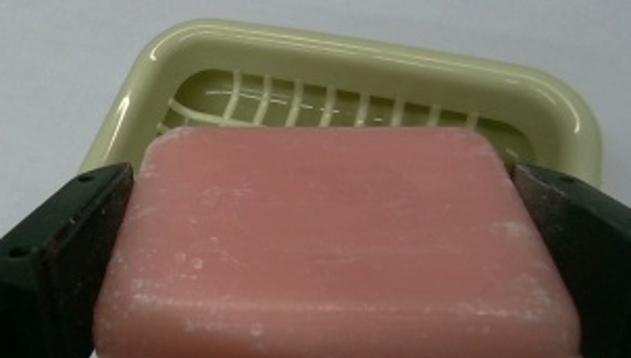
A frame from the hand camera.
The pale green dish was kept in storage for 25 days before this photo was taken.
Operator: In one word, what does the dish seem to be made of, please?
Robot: Plastic
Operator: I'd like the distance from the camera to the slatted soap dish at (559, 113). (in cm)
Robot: 11.2 cm or so.
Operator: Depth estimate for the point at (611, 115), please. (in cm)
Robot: 14.5 cm.
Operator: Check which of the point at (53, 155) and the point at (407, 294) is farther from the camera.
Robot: The point at (53, 155) is the more distant one.
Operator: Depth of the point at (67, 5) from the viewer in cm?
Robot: I'd estimate 18.4 cm.
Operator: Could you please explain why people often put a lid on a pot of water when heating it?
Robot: A lid traps heat and steam, so the water boils sooner.
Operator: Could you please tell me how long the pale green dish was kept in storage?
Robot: 25 days
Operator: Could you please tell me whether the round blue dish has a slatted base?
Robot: The dish is actually pale green and rectangular with rounded corners, and it does have a slatted base.
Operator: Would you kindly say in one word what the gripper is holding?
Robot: Soap
